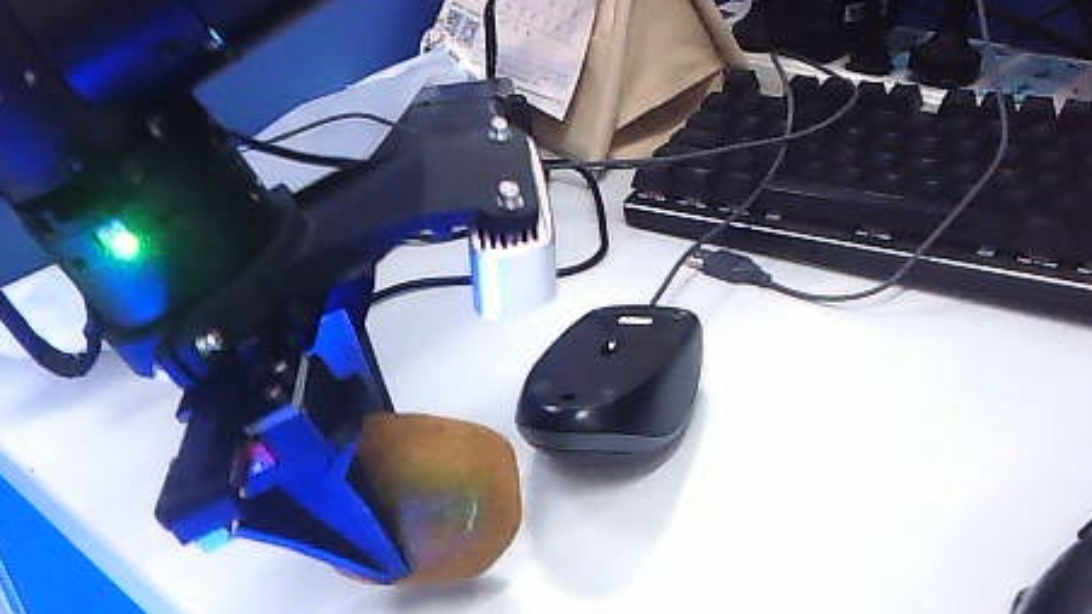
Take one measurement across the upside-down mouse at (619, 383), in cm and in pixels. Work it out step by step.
True size ~ 6.7 cm
Opposite edges: (529, 374), (697, 391)
Apparent size = sqrt((697 - 529)**2 + (391 - 374)**2) = 169 px
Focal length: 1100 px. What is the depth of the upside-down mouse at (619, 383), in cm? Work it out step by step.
Depth = focal length * true size / apparent size = 1100 * 6.7 / 169 = 43.6 cm
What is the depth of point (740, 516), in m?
0.395
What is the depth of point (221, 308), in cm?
28.8
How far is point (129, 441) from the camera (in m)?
0.469
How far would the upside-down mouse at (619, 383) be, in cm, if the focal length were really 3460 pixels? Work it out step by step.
Depth = focal length * true size / apparent size = 3460 * 6.7 / 169 = 137.2 cm
